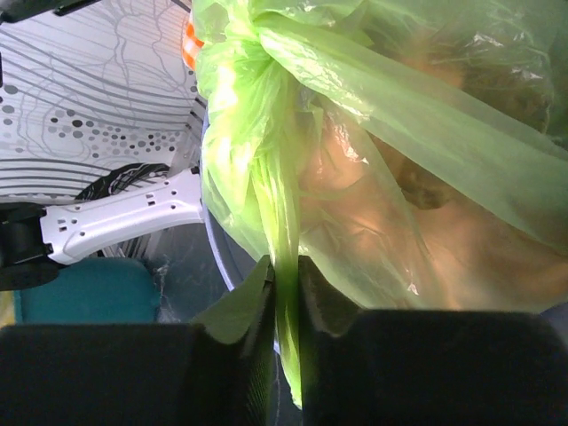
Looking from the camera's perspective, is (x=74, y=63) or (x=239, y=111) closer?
(x=239, y=111)

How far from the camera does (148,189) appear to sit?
0.395 m

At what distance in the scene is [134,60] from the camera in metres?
0.620

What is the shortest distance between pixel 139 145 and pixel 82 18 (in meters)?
0.246

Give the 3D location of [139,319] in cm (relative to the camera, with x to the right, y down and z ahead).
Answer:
(-32.9, 23.0, 77.5)

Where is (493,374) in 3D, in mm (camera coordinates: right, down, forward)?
(19, 14, 31)

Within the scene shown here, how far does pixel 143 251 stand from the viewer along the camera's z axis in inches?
34.93

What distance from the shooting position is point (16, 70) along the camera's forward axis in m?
0.522

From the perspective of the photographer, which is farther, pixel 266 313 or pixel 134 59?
pixel 134 59

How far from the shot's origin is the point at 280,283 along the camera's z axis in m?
0.124

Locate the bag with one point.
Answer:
[287,222]

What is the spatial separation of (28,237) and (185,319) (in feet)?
1.497

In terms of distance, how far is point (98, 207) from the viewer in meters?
0.370

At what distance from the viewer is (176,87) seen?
69.5cm

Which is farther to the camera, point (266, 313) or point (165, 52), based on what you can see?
point (165, 52)

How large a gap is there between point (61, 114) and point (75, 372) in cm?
70.3

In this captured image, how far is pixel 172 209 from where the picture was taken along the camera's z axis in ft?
1.307

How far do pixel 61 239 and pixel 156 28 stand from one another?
1.446 feet
